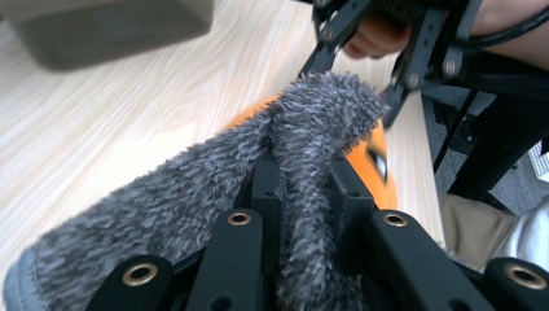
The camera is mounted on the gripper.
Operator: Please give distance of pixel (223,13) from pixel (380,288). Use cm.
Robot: About 41.5 cm apart.
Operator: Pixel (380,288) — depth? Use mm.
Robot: 67 mm.
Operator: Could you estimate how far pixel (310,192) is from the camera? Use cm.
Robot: About 8.5 cm.
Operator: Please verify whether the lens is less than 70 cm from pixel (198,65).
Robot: Yep.
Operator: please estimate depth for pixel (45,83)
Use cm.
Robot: Somewhere near 26.6 cm.
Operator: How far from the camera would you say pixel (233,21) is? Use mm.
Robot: 387 mm from the camera.
